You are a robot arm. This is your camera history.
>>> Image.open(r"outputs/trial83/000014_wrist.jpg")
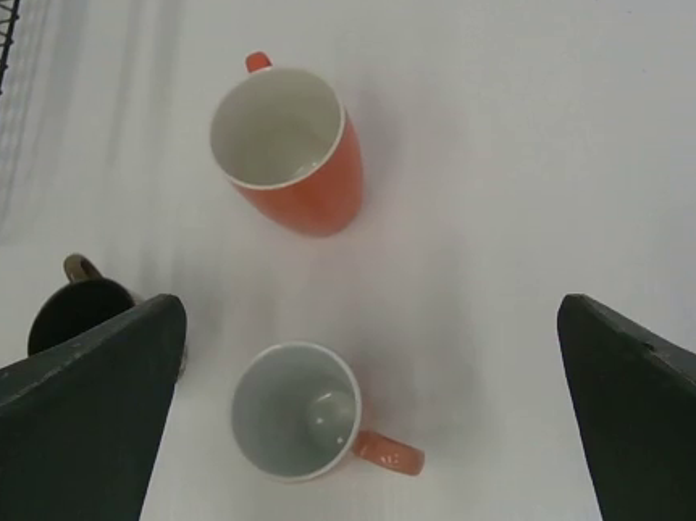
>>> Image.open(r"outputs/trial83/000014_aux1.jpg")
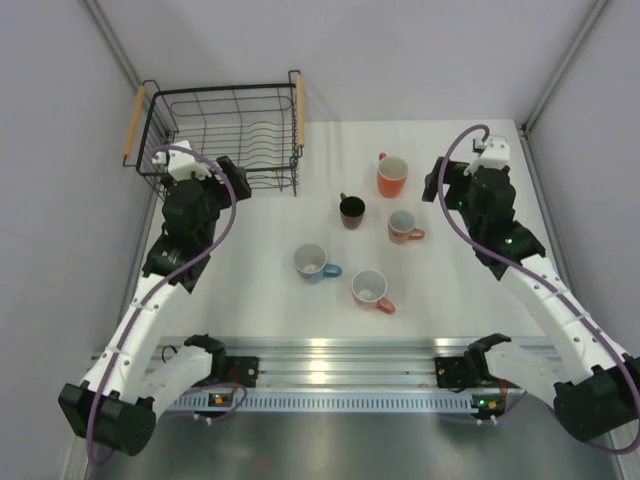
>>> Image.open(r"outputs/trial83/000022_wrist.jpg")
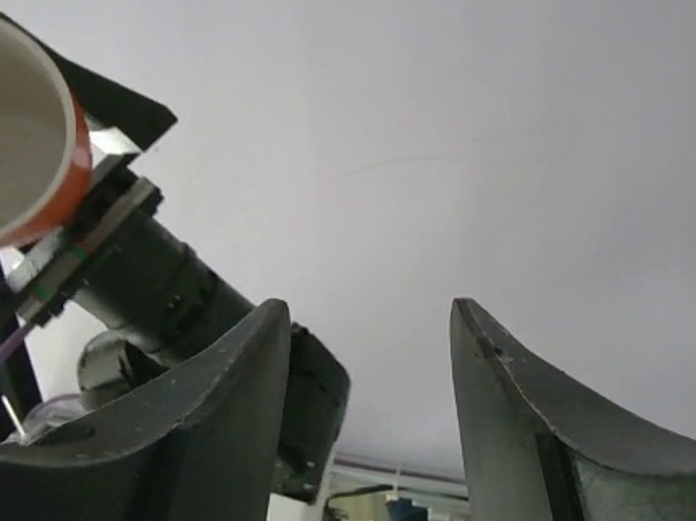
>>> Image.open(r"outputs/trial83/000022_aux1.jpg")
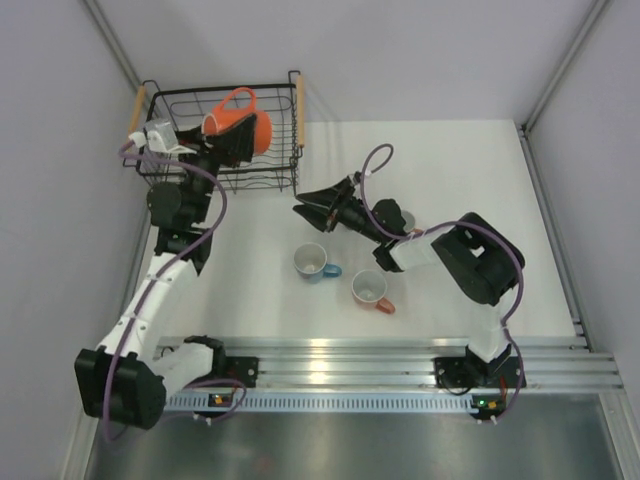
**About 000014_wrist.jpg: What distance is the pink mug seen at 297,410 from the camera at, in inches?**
15.2 inches

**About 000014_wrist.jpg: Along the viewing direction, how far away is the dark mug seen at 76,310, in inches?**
15.2 inches

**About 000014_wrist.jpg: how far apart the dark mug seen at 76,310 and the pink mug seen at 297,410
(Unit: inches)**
5.7 inches

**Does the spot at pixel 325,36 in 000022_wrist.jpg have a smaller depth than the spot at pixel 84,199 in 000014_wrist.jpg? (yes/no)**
No

